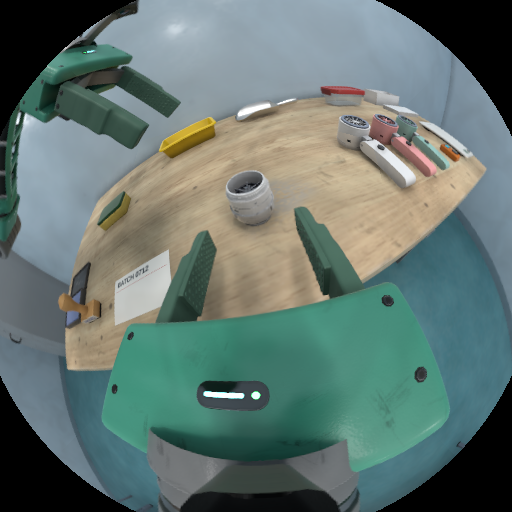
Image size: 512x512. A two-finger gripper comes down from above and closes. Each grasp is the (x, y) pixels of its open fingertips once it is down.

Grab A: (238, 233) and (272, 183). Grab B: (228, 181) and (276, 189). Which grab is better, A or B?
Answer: A

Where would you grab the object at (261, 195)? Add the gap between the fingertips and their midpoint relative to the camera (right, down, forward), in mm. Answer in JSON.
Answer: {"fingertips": [[222, 215], [283, 194]], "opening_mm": 72, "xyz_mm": [-4, -57, 182]}

